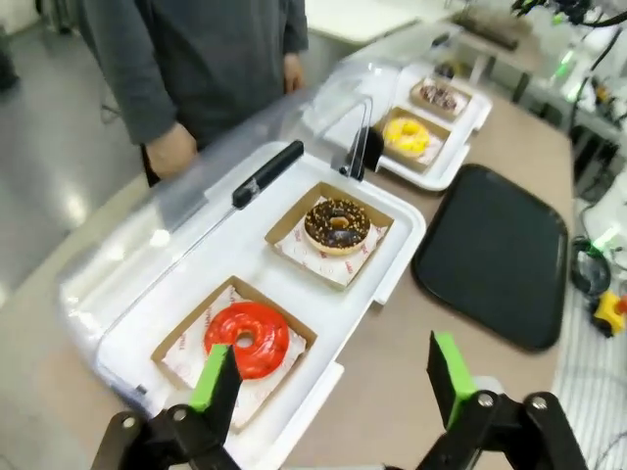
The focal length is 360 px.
Would you say the spot at x=573, y=388 is behind the spot at x=508, y=25, depth-wise, from the camera's view? (Y/N)
Answer:
N
Judging from the image, how far is the spot at x=573, y=388 from the spot at x=89, y=95?
Answer:
3128 mm
From where the camera stands, is the spot at x=157, y=69 or the spot at x=89, y=95 closer?
Answer:
the spot at x=157, y=69
The spot at x=499, y=201 and the spot at x=30, y=98: which is further from the camera?
Answer:
the spot at x=30, y=98
What's the distance to the spot at x=411, y=128 from the camera position?
Answer:
653 mm
